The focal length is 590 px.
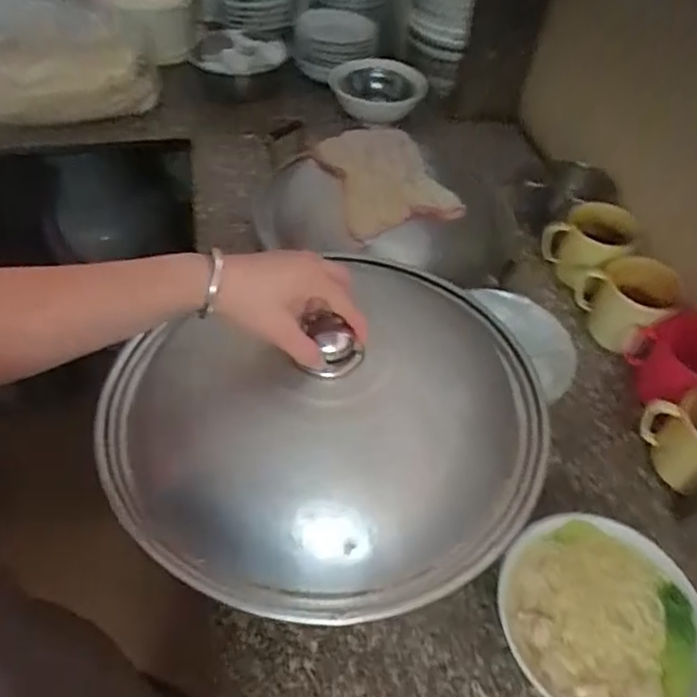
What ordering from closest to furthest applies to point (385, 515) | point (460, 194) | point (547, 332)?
point (385, 515)
point (547, 332)
point (460, 194)

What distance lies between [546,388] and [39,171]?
112.3 cm

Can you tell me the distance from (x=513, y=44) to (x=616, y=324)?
69.1cm

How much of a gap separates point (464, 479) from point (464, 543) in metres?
0.049

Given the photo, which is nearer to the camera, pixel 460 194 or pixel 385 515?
pixel 385 515

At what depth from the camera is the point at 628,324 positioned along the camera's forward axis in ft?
2.496

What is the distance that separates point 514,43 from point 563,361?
2.538ft

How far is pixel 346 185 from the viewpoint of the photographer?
92.6cm

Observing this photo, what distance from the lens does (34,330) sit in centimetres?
38.9

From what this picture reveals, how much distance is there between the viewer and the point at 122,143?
1.140 metres

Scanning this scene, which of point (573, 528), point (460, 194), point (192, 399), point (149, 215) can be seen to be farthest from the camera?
point (149, 215)

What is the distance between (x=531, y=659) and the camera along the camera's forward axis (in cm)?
51.5

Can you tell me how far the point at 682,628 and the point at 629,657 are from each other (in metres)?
0.060

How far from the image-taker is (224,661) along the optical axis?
1.789 feet

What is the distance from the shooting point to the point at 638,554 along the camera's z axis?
572 mm

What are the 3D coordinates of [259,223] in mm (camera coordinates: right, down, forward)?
(-156, -218, 1028)

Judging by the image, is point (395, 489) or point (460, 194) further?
point (460, 194)

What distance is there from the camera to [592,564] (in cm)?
56.3

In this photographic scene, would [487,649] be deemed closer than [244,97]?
Yes

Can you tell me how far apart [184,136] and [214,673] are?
981mm

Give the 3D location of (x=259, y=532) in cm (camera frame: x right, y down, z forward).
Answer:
(-6.7, 13.8, 44.4)

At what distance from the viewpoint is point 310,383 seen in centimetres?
47.9

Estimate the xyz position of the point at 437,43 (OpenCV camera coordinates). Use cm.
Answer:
(16.6, -56.6, 109.1)
